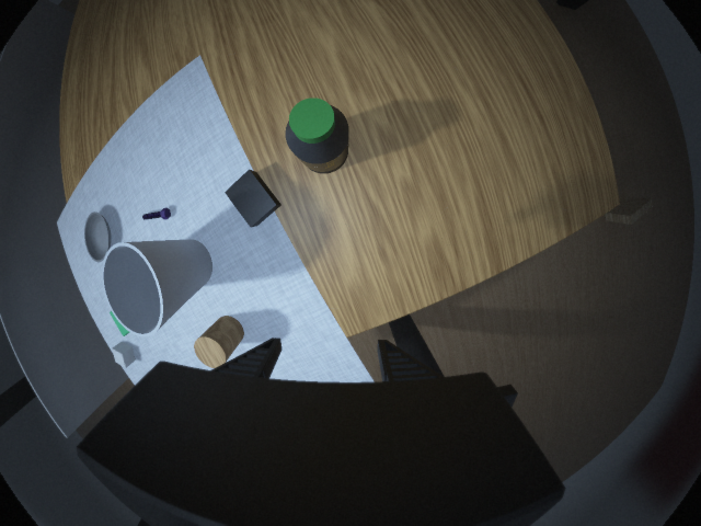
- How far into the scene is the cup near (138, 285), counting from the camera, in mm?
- 203 mm, roughly.
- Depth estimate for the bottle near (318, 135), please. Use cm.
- 14.8 cm, roughly.
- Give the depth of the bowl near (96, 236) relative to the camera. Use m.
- The bowl near (96, 236) sits about 0.252 m away.
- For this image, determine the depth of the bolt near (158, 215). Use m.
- About 0.245 m.
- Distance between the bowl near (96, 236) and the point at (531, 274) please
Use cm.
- About 149.8 cm.
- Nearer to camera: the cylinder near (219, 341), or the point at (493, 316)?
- That's the cylinder near (219, 341).
